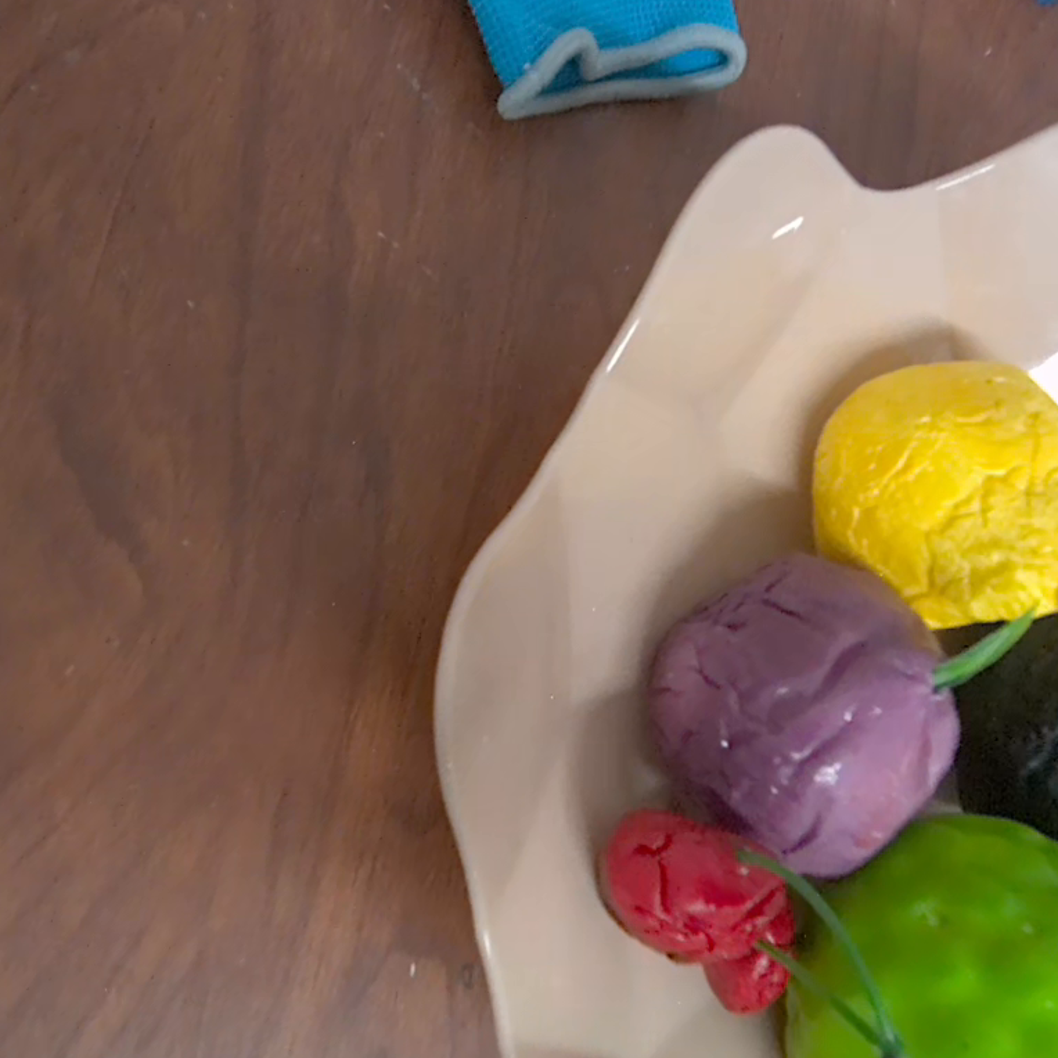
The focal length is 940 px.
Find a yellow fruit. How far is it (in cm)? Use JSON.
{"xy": [949, 454], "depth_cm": 18.7}
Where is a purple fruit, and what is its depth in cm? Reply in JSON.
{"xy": [802, 719], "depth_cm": 17.0}
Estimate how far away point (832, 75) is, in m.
0.262
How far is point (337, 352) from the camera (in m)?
0.204
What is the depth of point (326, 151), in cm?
20.8
